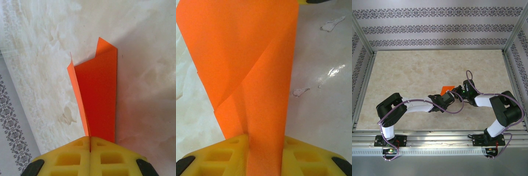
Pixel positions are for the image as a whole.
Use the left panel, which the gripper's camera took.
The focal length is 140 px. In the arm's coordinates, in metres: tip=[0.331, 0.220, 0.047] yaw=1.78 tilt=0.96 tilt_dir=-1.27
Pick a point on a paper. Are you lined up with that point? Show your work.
Paper: at (97, 95)
Going straight down, the gripper lands at: (127, 121)
Offset right in the image ≈ -0.029 m
Offset up in the image ≈ 0.011 m
Image right, in the arm's axes = (cos(yaw), sin(yaw)) = (cos(1.78), sin(1.78)) = (-0.208, 0.978)
Image up, in the arm's axes = (-sin(yaw), cos(yaw)) = (-0.978, -0.208)
Move = offset right × image right + offset up × image up = -0.029 × (-0.208, 0.978) + 0.011 × (-0.978, -0.208) = (-0.005, -0.031) m
Target = tip + move = (0.331, 0.220) + (-0.005, -0.031) = (0.326, 0.189) m
Distance to move = √((-0.005)² + (-0.031)²) = 0.031 m
Lined up (within 0.02 m)? 0.031 ≥ 0.02, so no
